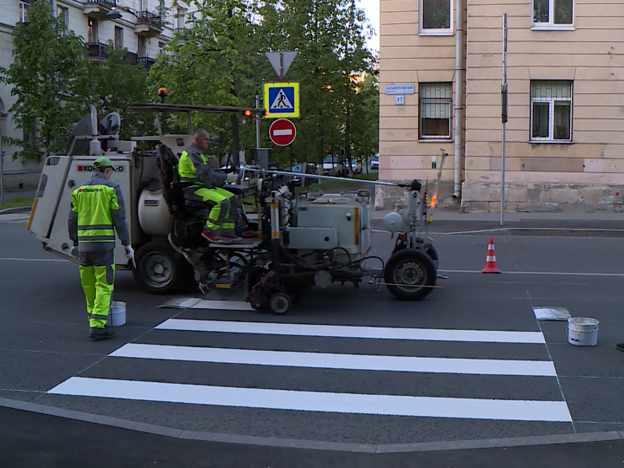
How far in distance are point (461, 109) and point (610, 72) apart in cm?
432

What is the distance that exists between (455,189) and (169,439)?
17782 mm

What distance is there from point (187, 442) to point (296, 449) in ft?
2.42

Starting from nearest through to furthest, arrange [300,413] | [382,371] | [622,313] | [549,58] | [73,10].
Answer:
[300,413]
[382,371]
[622,313]
[549,58]
[73,10]

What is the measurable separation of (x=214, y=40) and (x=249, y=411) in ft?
67.3

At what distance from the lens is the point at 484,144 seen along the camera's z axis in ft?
67.1

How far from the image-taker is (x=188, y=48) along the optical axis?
24042 millimetres

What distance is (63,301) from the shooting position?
9477 millimetres

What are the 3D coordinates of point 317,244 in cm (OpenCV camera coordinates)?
(7, 13, 875)

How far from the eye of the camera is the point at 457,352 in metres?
6.95

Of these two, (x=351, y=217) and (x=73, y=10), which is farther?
(x=73, y=10)

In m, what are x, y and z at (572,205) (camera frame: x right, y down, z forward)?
(7.50, -0.82, 20.06)

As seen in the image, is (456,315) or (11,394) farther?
(456,315)

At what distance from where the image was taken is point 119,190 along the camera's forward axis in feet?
25.3

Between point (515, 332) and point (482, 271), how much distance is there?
375cm

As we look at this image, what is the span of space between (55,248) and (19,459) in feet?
18.4

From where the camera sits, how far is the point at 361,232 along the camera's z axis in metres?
8.75

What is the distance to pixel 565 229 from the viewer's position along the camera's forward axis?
1648cm

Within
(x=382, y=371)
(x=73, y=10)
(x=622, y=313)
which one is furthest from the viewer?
(x=73, y=10)

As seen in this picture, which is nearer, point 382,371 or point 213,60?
point 382,371

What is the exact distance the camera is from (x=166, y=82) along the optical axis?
23812 mm

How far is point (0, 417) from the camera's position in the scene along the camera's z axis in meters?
5.28

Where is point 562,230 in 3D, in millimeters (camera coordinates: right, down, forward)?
(5933, -77, 16482)
